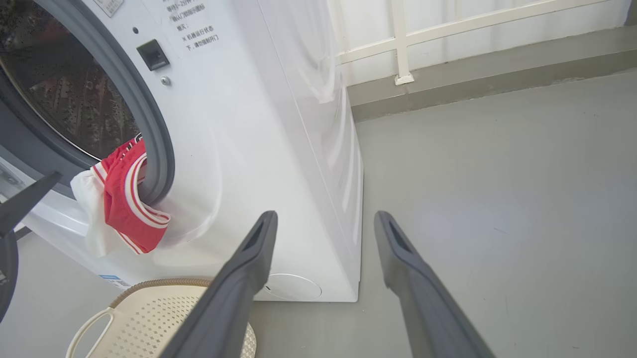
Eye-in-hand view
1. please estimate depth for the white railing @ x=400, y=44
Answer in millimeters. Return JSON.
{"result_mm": 856}
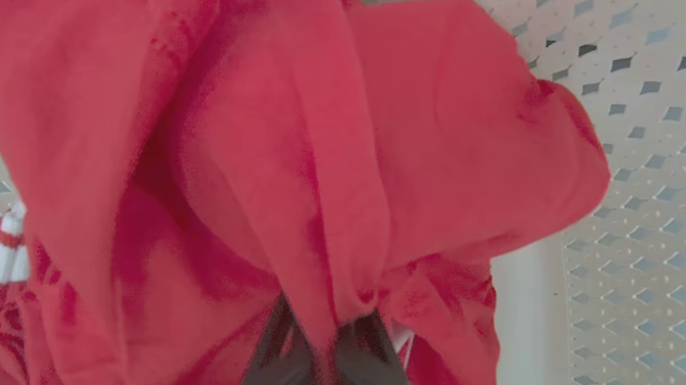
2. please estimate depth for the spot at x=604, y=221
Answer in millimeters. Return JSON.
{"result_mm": 178}
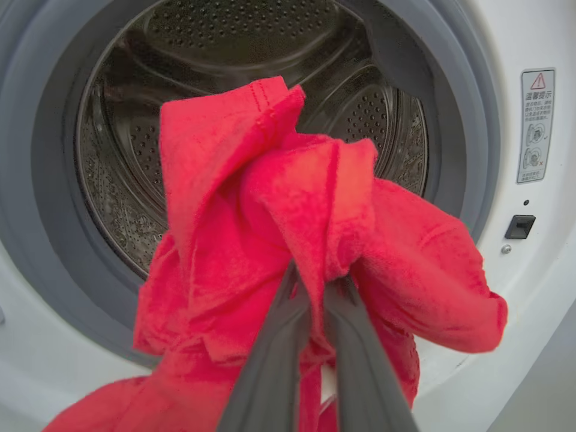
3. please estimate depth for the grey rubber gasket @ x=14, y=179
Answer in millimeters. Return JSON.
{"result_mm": 169}
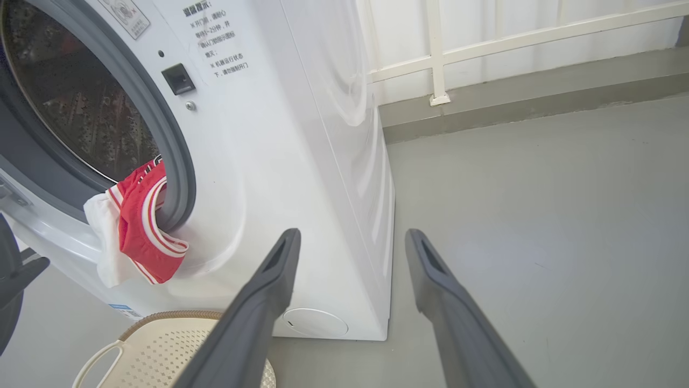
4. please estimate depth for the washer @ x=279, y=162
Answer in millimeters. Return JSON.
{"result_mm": 233}
